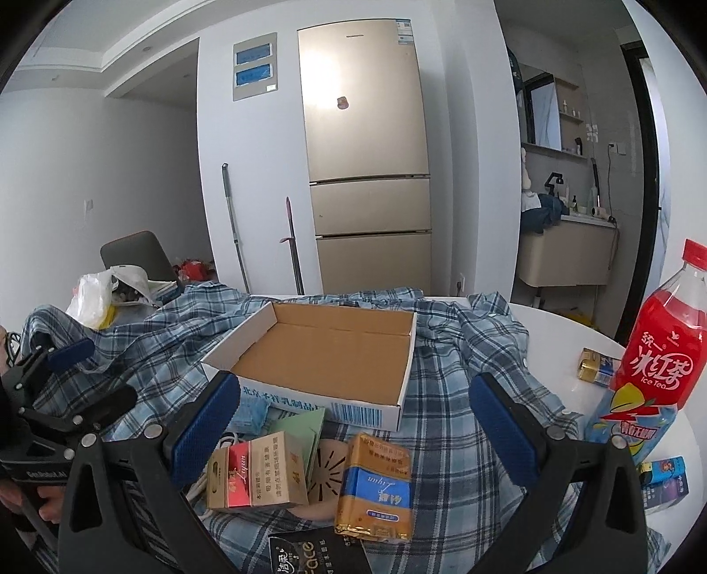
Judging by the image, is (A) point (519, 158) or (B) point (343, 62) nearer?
(B) point (343, 62)

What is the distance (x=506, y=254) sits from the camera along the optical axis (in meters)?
1.230

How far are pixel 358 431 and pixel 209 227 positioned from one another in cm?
193.7

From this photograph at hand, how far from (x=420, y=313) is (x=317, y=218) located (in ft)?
2.869

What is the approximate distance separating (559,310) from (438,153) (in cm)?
151.4

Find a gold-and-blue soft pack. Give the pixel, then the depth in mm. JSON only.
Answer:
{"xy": [375, 486], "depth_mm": 159}

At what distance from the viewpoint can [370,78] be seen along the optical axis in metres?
0.888

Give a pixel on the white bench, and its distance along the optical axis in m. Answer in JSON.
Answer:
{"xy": [557, 345], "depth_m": 0.331}

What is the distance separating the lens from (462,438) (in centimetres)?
22.2

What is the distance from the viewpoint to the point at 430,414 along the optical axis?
25.9 cm

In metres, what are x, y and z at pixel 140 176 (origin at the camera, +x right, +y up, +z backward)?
(-2.342, 1.306, -2.092)

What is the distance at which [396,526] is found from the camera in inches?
5.26

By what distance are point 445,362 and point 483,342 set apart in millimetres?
55

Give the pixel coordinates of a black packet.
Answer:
[317, 552]

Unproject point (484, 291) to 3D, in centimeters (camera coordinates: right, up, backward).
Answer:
(69.9, 1.9, -133.0)

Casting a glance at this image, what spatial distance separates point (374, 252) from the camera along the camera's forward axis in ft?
3.997

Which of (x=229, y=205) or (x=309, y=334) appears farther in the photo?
(x=229, y=205)

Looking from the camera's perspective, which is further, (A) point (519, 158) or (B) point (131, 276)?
(A) point (519, 158)

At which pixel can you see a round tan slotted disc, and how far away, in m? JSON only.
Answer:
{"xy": [327, 468], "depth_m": 0.193}

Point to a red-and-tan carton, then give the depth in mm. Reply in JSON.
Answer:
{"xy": [256, 472], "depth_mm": 154}

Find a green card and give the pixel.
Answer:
(300, 433)

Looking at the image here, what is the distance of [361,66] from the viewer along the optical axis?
0.863 metres

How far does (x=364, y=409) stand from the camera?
23.5 cm
